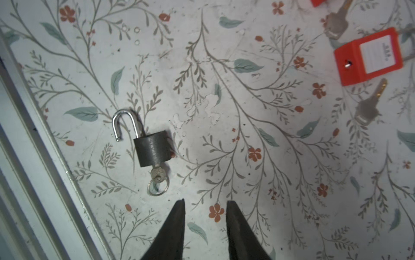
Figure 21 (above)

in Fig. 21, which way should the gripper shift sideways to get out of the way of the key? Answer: Left.
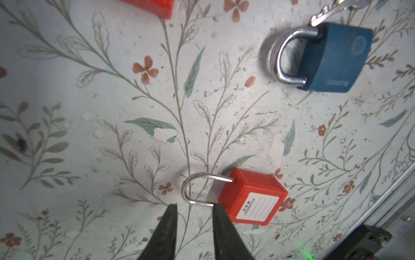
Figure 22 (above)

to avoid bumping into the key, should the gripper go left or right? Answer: Left.
